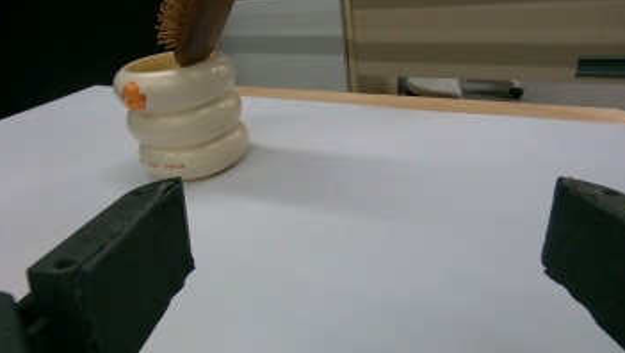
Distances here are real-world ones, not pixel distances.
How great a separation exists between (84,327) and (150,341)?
16.8 cm

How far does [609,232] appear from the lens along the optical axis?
7.2 centimetres

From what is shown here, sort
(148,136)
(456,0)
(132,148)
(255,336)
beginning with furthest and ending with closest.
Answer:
(456,0) → (132,148) → (148,136) → (255,336)

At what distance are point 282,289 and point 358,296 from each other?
0.148ft

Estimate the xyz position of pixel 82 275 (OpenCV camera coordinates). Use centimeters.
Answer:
(-3.5, 1.5, 6.1)

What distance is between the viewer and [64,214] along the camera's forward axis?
1.090ft

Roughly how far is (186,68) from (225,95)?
0.142 feet

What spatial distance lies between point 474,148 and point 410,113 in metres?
0.105

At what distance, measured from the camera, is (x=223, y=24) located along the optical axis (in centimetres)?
32.2

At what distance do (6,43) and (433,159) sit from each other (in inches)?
58.99

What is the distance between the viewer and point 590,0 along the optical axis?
42.82 inches

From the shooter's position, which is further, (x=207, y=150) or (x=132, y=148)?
(x=132, y=148)

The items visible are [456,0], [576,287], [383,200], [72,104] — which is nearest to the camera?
[576,287]

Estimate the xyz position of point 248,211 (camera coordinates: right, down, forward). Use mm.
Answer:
(-49, 27, 303)

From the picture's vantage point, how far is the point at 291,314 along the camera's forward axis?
21.2 cm

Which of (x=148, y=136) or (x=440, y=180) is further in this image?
(x=148, y=136)

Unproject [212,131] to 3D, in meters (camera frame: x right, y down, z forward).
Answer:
(-0.086, -0.040, 0.340)

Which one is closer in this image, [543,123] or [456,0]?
[543,123]

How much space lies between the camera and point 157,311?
81mm

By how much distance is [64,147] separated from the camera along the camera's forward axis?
0.466m

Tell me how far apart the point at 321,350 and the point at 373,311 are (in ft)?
0.113

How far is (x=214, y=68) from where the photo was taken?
0.330 meters

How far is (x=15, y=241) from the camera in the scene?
307 millimetres
